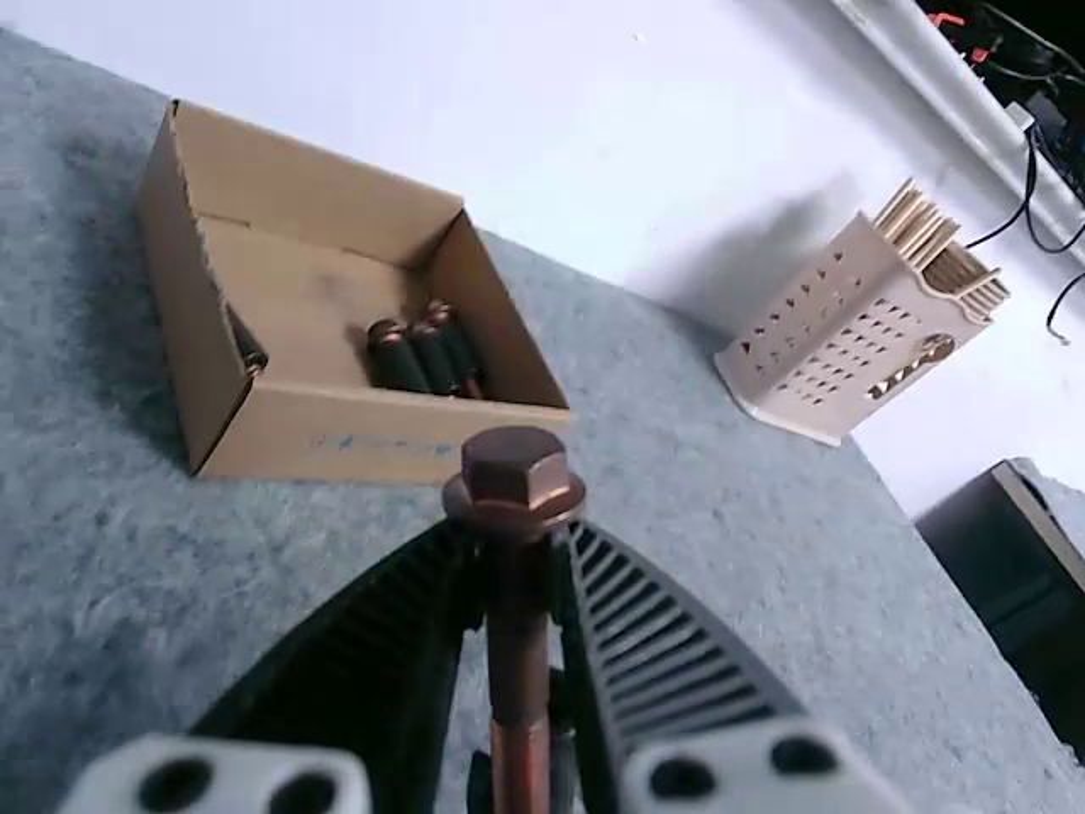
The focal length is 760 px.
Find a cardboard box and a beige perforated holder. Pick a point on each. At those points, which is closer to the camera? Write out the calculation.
Cardboard box: pixel (283, 245), depth: about 37.5 cm
Beige perforated holder: pixel (894, 295), depth: about 54.4 cm
Compare the depths: 37.5 < 54.4
Closer to the camera: cardboard box
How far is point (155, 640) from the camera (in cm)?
21.9
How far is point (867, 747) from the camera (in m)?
0.398
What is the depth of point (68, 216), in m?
0.305
